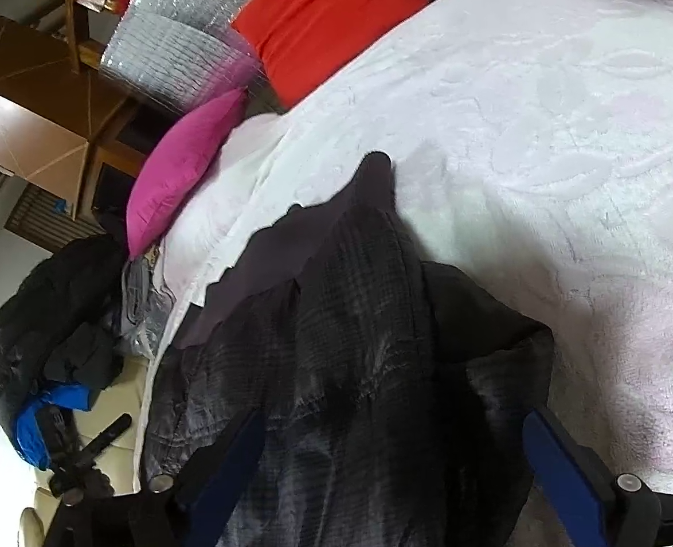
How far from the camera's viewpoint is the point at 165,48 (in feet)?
2.544

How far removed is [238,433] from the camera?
0.304 feet

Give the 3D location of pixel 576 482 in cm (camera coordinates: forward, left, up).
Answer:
(5.8, -5.6, -4.9)

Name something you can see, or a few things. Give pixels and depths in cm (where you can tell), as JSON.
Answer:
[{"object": "silver padded mat", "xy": [179, 38]}, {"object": "pink pillow", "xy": [184, 164], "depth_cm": 63.3}, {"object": "black quilted jacket", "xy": [351, 364]}, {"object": "red cushion", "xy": [322, 3]}]

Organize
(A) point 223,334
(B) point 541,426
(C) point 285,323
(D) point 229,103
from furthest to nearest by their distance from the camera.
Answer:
(D) point 229,103, (A) point 223,334, (C) point 285,323, (B) point 541,426

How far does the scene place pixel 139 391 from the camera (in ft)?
2.702

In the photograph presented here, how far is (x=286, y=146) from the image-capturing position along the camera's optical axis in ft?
1.808

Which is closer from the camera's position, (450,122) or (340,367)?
(340,367)

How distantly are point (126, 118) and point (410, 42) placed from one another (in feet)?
3.114

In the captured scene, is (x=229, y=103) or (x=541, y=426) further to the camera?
(x=229, y=103)

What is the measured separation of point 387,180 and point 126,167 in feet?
3.235

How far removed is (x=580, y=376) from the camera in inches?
4.41

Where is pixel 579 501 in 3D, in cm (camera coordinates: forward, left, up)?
(5.5, -5.5, -5.3)

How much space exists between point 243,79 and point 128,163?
41.9 cm

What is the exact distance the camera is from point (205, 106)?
0.749 meters

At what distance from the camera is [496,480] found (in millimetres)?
99

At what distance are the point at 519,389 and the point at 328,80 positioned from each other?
25.48 inches

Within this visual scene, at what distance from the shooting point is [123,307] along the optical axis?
0.813m
